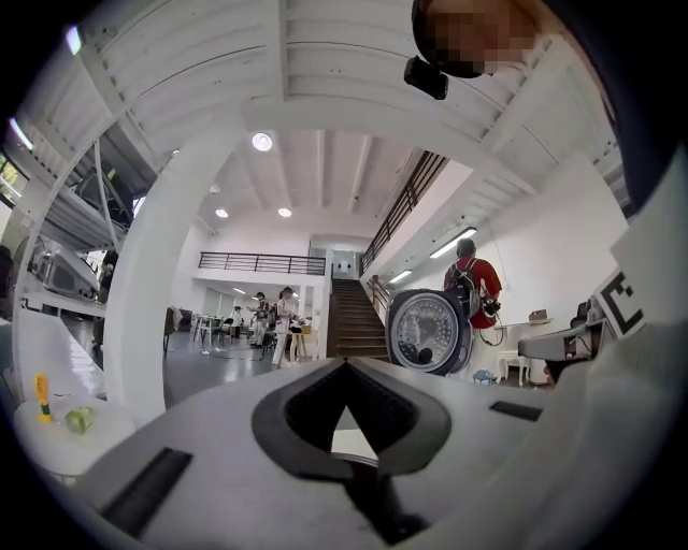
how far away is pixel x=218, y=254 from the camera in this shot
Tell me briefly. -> It's about 5.68 m away.
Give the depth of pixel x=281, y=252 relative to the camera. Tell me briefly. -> 6.33 m or so.
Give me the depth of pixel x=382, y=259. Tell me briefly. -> Roughly 4.23 m from the viewpoint.
